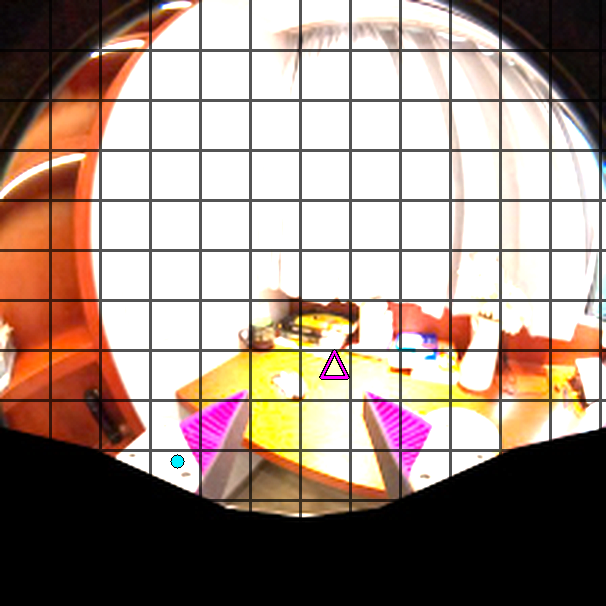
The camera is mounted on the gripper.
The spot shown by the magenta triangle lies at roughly 29 inches from the camera.
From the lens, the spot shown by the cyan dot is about 3 inches away.
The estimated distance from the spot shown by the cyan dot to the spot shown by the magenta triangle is 27 inches.
